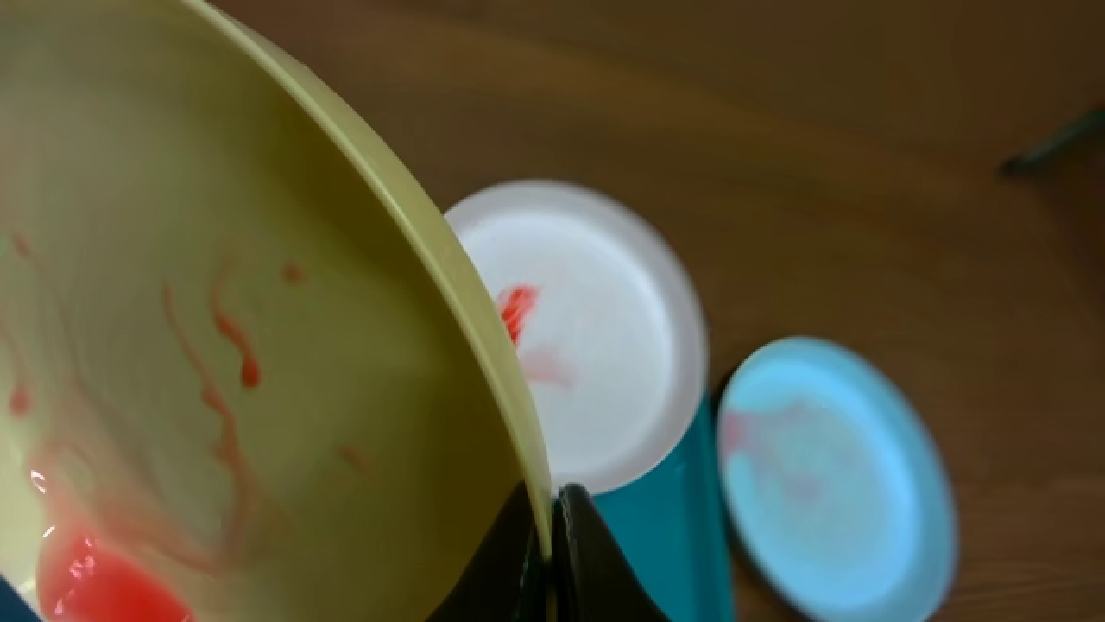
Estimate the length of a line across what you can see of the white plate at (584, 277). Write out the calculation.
Physical span ≈ 19.2 cm
Edges: (540, 182), (655, 464)
Span in pixels = sqrt((655 - 540)^2 + (464 - 182)^2) = 305 px
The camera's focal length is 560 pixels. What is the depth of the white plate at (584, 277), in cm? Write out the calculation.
Distance = focal length * physical span / span in pixels = 560 * 19.2 / 305 = 35.3 cm
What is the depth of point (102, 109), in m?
0.104
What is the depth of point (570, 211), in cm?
37.7
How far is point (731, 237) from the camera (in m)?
0.471
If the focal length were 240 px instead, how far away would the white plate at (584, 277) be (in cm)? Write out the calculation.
Distance = focal length * physical span / span in pixels = 240 * 19.2 / 305 = 15.1 cm
